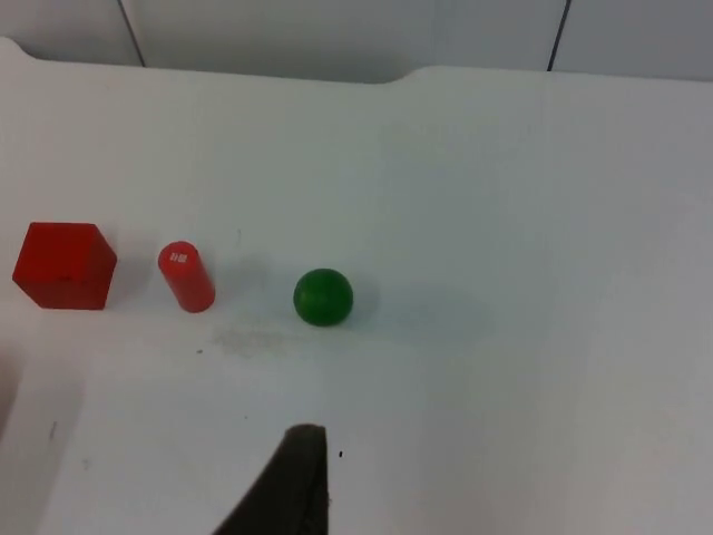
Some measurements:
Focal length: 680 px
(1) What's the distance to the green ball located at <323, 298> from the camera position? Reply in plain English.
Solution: The z-distance from the camera to the green ball located at <323, 298> is 492 mm.
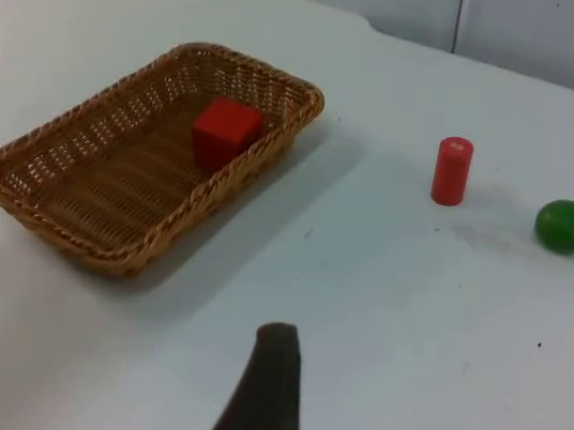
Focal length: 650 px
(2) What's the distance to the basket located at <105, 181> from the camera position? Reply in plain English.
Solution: The z-distance from the camera to the basket located at <105, 181> is 632 mm.
